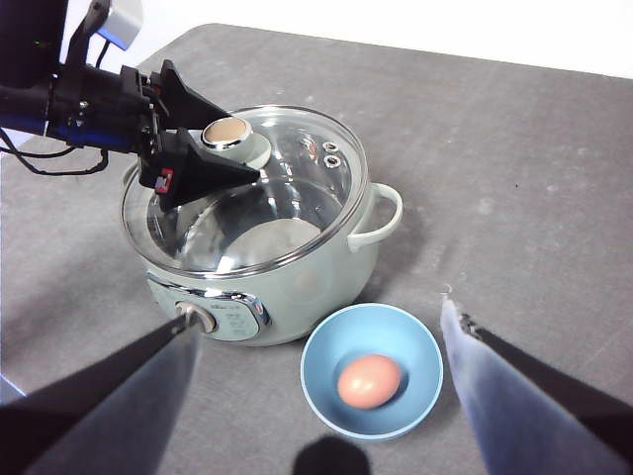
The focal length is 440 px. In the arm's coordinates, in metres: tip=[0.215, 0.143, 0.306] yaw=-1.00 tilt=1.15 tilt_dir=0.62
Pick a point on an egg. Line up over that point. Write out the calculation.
Egg: pixel (368, 380)
Spot straight below the gripper: below the image
Gap right in the image ≈ 0.013 m
Gap up in the image ≈ 0.106 m
Image right, in the arm's axes = (cos(yaw), sin(yaw)) = (cos(-1.00), sin(-1.00)) = (0.540, -0.841)
Image up, in the arm's axes = (-sin(yaw), cos(yaw)) = (0.841, 0.540)
Move = gap right × image right + gap up × image up = 0.013 × (0.540, -0.841) + 0.106 × (0.841, 0.540) = (0.096, 0.046) m
Goal = tip + move = (0.215, 0.143) + (0.096, 0.046) = (0.311, 0.189) m
Distance to move = √(0.096² + 0.046²) = 0.106 m
Lined up to begin with (within 0.02 m)? 0.106 ≥ 0.02, so no
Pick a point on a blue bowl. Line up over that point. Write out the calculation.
Blue bowl: pixel (326, 346)
Spot straight below the gripper: below the image
Gap right in the image ≈ -0.023 m
Gap up in the image ≈ 0.142 m
Image right, in the arm's axes = (cos(yaw), sin(yaw)) = (cos(-1.00), sin(-1.00)) = (0.540, -0.841)
Image up, in the arm's axes = (-sin(yaw), cos(yaw)) = (0.841, 0.540)
Move = gap right × image right + gap up × image up = -0.023 × (0.540, -0.841) + 0.142 × (0.841, 0.540) = (0.107, 0.096) m
Goal = tip + move = (0.215, 0.143) + (0.107, 0.096) = (0.322, 0.239) m
Distance to move = √(0.107² + 0.096²) = 0.144 m
Lined up to begin with (within 0.02 m)? 0.144 ≥ 0.02, so no
